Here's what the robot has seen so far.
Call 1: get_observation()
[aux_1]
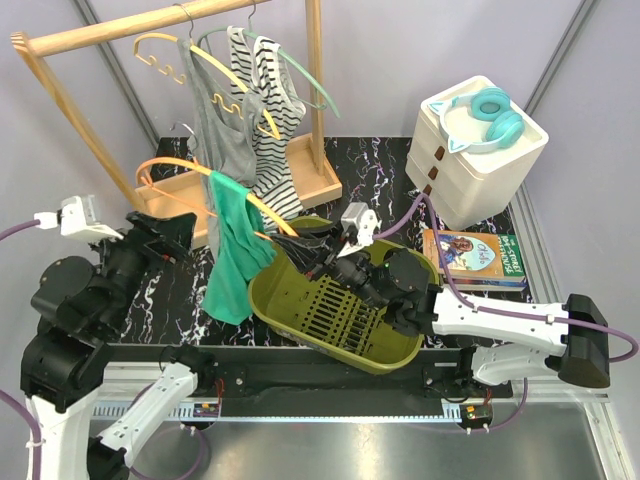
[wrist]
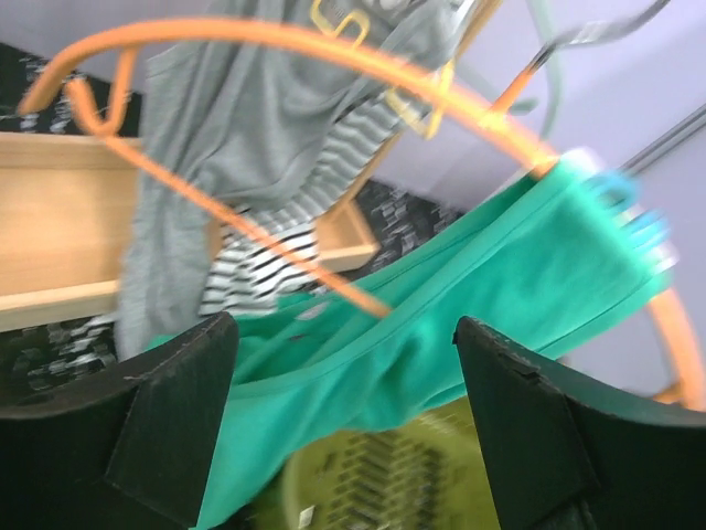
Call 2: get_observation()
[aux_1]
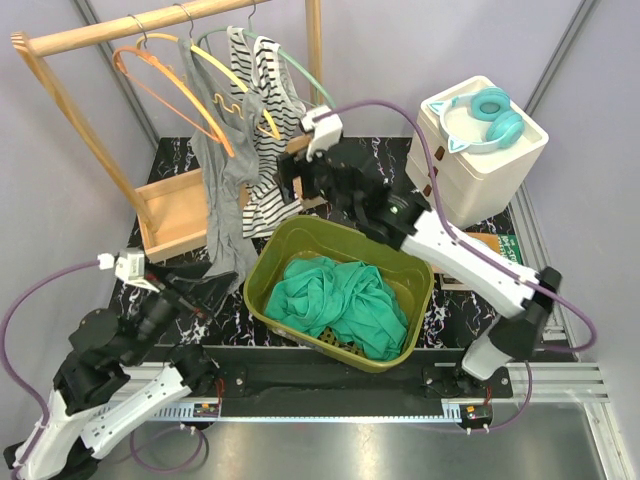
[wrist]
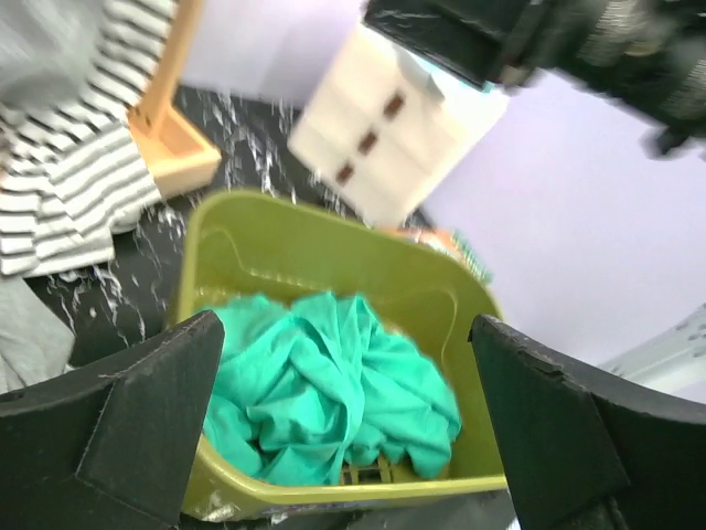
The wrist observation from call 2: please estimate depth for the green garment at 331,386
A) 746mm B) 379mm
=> B
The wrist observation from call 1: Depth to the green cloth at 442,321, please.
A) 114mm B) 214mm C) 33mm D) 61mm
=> B
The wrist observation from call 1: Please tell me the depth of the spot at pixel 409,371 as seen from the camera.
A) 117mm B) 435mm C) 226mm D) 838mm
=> C
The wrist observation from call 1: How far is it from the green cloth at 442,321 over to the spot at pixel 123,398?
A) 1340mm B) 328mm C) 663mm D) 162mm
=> D
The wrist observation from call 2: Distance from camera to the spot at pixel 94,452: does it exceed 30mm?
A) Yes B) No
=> A
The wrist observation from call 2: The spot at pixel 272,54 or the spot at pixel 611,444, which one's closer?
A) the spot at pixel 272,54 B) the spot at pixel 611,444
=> B
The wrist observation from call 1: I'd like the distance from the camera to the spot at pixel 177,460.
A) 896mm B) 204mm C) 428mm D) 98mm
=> D
